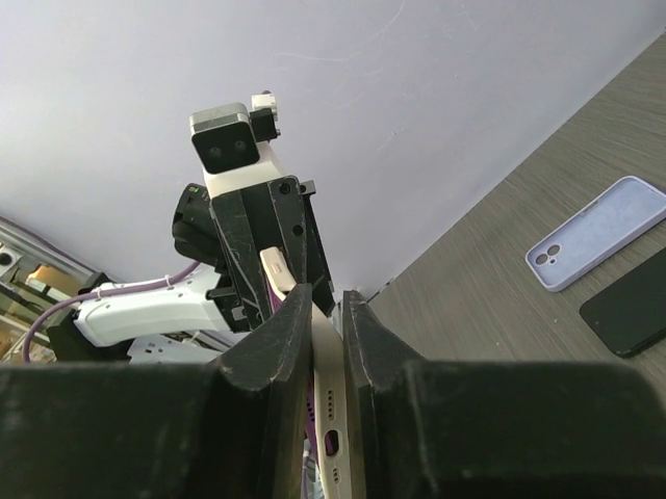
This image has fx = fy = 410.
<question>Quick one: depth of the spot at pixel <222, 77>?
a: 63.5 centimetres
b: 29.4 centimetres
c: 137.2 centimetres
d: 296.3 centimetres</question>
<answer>a: 63.5 centimetres</answer>
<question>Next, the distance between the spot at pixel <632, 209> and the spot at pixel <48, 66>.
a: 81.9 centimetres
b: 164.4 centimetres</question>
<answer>a: 81.9 centimetres</answer>
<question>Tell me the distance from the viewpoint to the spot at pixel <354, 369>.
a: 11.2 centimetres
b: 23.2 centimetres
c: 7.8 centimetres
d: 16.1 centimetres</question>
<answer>c: 7.8 centimetres</answer>
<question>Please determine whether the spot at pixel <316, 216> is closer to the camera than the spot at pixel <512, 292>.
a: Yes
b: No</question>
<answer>b: No</answer>
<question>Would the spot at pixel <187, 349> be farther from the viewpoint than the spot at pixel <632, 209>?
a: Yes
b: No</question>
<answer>a: Yes</answer>
